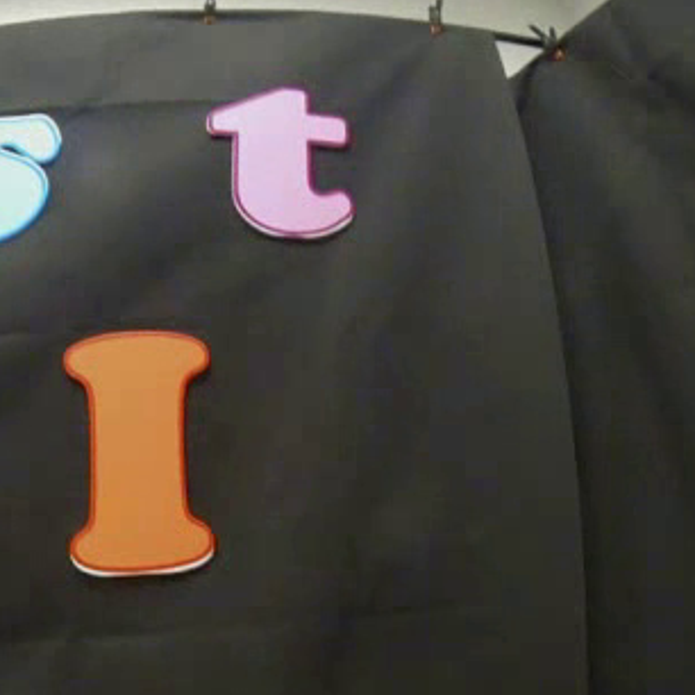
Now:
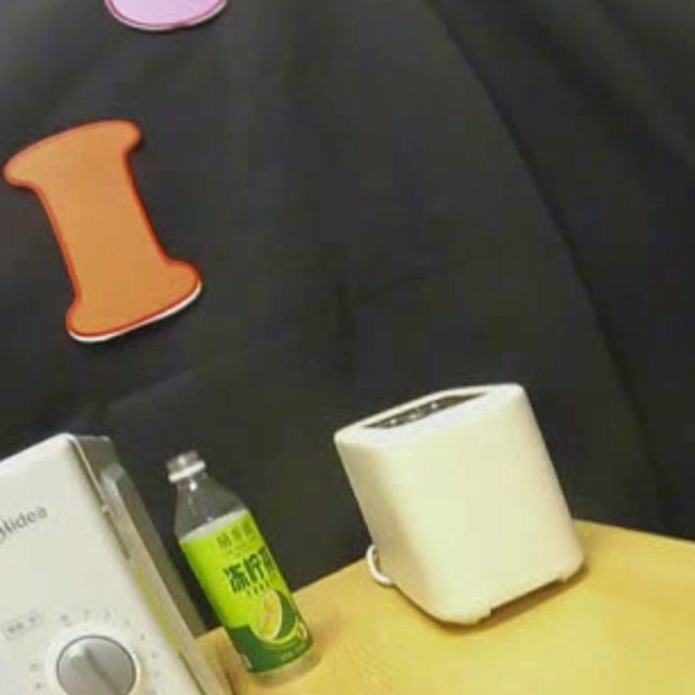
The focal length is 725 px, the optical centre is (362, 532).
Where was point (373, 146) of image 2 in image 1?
[435, 442]
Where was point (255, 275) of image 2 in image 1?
[269, 557]
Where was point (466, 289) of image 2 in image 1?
[469, 615]
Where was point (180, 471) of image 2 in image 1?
out of view
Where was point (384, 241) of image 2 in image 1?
[407, 548]
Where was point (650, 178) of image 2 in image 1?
[693, 551]
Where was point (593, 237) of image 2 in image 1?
[616, 587]
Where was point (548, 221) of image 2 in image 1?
[578, 559]
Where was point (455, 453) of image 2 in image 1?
out of view
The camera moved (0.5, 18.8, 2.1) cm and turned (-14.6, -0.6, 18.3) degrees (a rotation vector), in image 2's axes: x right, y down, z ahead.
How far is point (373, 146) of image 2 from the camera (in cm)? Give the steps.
Same point in image 1: (435, 442)
Lens distortion: too large to triangulate
Estimated depth ≈ 79.2 cm
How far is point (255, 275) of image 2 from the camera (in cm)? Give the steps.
Same point in image 1: (269, 557)
Lens distortion: too large to triangulate
Estimated depth ≈ 78.6 cm
